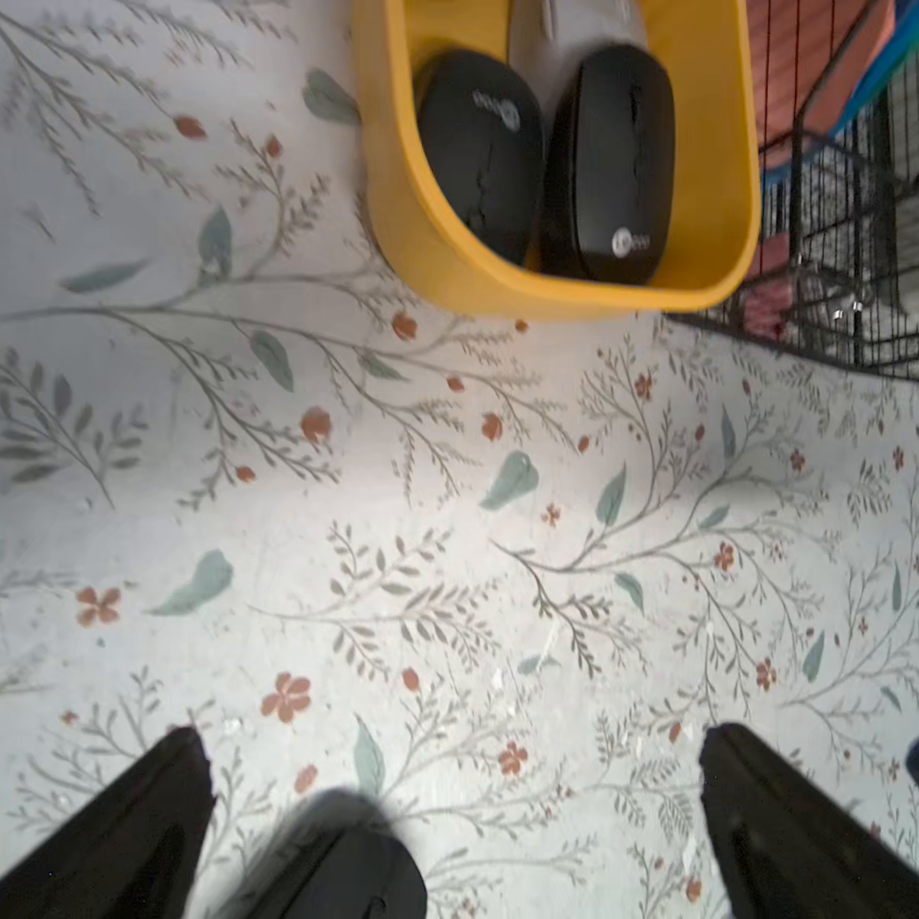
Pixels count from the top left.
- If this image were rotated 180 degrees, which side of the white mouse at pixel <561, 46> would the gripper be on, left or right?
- Right.
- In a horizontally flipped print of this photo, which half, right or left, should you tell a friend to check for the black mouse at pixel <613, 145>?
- Left.
